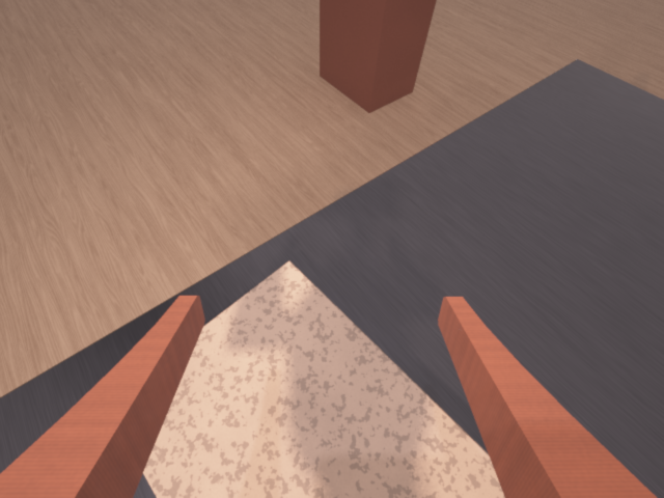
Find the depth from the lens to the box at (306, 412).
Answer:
Seen from the camera, the box at (306, 412) lies at a depth of 0.173 m.
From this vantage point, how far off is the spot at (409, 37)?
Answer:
The spot at (409, 37) is at a depth of 1.338 m.
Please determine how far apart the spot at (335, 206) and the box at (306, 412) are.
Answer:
The Euclidean distance from the spot at (335, 206) to the box at (306, 412) measures 0.192 m.
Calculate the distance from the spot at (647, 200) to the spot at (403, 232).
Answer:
The spot at (647, 200) and the spot at (403, 232) sit about 0.264 m from each other.
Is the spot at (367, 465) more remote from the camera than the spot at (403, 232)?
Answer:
No
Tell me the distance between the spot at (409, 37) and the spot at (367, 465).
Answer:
The spot at (409, 37) and the spot at (367, 465) are 1.561 m apart.
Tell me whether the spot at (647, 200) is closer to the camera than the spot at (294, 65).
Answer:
Yes
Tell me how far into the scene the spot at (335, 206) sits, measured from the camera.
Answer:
The spot at (335, 206) is at a depth of 0.315 m.
